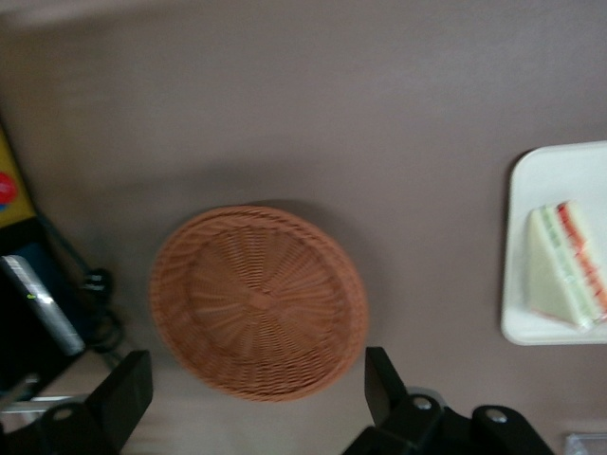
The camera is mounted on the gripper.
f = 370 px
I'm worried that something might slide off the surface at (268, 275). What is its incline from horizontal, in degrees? Roughly 2 deg
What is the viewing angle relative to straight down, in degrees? Roughly 20 deg
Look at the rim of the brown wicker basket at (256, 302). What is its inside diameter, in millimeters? Roughly 274 millimeters
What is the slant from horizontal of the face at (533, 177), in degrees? Roughly 2 deg
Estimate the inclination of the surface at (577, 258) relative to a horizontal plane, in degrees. Roughly 53 deg
